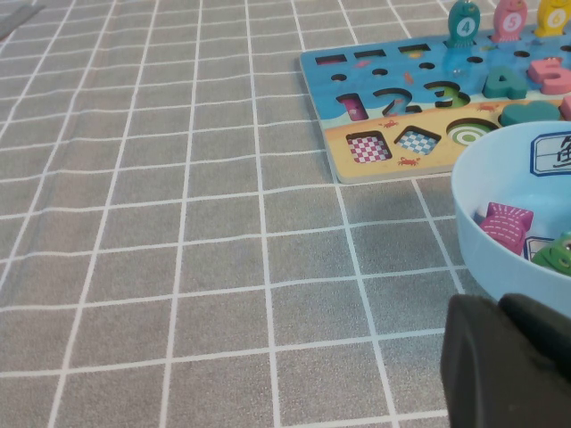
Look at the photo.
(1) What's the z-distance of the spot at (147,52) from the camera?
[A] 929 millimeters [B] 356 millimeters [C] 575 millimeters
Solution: C
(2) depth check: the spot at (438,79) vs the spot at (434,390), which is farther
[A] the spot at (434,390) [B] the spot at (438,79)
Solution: B
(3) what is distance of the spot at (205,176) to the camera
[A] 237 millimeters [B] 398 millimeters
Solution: B
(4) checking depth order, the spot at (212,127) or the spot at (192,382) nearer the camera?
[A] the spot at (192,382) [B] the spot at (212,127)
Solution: A
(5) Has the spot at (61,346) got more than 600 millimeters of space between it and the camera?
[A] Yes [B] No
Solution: B
